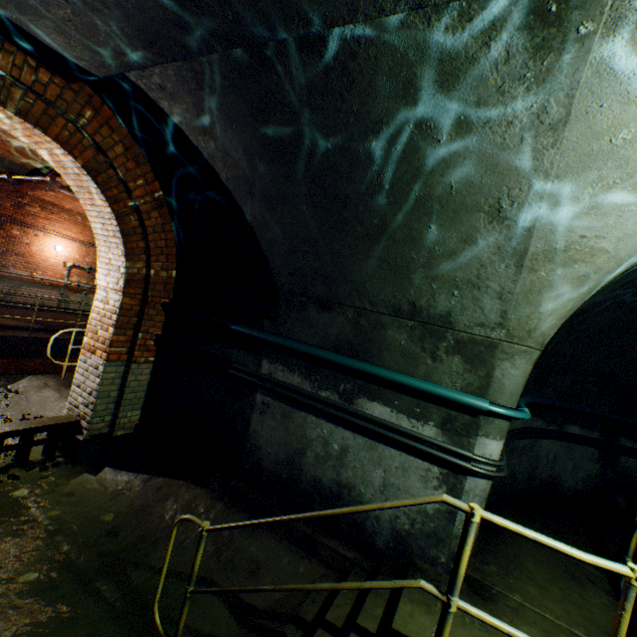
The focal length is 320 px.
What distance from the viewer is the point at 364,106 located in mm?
2434

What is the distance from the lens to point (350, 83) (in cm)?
233

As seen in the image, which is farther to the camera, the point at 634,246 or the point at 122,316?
the point at 122,316

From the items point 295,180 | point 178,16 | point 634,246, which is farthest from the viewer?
point 295,180

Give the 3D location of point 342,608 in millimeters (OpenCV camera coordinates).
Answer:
(209, 2489, 2732)

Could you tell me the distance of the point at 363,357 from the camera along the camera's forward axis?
3.52 m

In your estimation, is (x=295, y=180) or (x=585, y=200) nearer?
(x=585, y=200)

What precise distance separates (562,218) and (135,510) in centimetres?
527

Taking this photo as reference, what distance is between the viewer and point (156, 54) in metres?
2.55

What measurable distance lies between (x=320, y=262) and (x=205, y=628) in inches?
142

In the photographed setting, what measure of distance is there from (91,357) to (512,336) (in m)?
5.40

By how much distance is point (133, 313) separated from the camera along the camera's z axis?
15.4ft

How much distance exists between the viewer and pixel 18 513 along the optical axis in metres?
3.64

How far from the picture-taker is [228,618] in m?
2.87

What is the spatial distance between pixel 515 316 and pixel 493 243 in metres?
0.67

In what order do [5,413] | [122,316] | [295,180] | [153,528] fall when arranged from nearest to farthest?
[295,180]
[153,528]
[122,316]
[5,413]

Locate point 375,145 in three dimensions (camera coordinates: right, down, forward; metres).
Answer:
(0.47, -1.43, 2.64)

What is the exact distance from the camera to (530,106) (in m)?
1.99

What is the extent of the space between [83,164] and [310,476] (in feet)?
14.8

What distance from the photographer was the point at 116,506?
3873 mm

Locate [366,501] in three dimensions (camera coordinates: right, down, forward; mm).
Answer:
(512, 1936, 3377)

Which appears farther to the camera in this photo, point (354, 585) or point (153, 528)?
point (153, 528)

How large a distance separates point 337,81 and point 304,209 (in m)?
1.26
